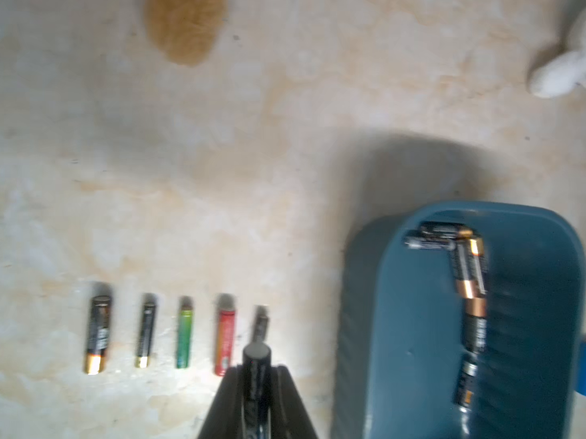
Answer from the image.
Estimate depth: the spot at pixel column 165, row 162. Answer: 7.4 in
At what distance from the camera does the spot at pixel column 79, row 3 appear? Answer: 6.7 in
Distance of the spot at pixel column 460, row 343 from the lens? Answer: 10.4 in
